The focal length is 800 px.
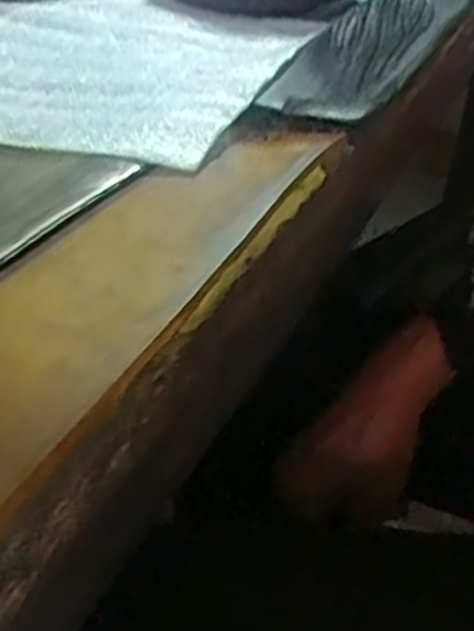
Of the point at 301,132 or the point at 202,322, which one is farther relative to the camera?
the point at 301,132

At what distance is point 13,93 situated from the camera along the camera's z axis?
0.326 meters

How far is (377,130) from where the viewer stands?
0.311m

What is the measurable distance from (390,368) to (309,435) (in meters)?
0.054

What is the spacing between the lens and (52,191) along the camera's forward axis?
0.812 feet

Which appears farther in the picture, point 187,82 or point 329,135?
point 187,82

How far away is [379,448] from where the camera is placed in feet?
1.368

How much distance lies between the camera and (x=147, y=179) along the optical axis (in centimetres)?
25.2

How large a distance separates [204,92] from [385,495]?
0.741 feet

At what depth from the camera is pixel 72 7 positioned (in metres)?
0.434

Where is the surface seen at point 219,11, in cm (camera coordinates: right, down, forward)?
(-1.0, -15.1, 42.3)

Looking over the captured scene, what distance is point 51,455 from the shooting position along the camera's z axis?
14.5 centimetres

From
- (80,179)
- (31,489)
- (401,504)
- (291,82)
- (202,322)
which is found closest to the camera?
(31,489)

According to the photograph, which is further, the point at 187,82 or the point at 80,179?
the point at 187,82

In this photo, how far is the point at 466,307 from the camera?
0.427 m

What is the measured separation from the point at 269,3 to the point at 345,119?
0.164m

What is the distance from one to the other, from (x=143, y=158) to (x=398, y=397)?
21.4 centimetres

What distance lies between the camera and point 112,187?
0.820 feet

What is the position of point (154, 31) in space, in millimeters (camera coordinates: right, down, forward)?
(-41, -135, 400)

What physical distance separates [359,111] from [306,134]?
0.087 ft

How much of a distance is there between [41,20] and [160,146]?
189 millimetres

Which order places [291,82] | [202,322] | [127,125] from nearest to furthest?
1. [202,322]
2. [127,125]
3. [291,82]

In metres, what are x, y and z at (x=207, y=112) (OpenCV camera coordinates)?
(-0.011, -0.070, 0.290)
